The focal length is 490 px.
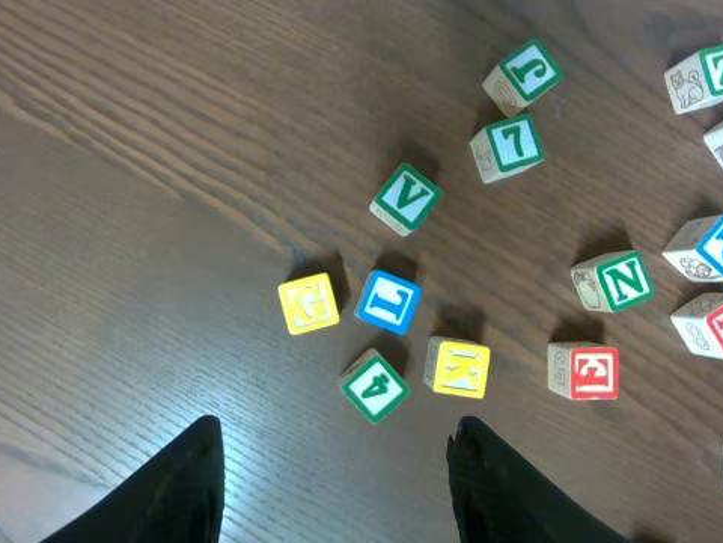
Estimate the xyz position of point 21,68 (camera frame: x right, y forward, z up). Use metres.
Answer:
(-0.220, 0.301, 0.131)

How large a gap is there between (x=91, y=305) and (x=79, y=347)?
0.091ft

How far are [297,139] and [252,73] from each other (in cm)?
5.3

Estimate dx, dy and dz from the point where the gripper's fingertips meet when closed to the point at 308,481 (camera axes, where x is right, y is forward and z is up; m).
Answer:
(-0.028, 0.213, -0.099)

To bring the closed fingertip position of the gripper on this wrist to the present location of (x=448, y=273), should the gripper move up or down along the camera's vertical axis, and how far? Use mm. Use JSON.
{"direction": "up", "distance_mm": 32}

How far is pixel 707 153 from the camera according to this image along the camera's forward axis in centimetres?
33.8

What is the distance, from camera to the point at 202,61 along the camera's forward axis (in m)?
0.31

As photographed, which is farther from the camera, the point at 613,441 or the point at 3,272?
the point at 613,441

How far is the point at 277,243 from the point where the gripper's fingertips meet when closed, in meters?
0.23

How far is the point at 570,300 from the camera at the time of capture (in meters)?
0.33

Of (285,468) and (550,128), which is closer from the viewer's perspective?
(285,468)

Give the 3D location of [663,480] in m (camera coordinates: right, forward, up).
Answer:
(0.196, 0.328, -0.136)

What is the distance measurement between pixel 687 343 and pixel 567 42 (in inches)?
8.38

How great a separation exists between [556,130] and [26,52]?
350mm

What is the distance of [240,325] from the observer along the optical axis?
30.8 centimetres

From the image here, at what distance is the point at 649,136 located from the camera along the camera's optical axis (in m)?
0.34

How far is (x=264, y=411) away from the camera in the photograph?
1.008 feet

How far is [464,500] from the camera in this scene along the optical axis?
0.09m

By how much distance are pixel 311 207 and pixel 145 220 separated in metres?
0.11

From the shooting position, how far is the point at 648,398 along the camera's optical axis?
329mm

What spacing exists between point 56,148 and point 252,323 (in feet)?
0.55

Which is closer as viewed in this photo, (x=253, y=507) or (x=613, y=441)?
(x=253, y=507)

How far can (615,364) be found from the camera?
0.29 metres

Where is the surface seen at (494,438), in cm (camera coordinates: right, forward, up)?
(2.2, 8.4, -2.8)

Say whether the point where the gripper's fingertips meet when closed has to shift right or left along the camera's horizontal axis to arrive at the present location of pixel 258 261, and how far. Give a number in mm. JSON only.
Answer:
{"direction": "left", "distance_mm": 60}
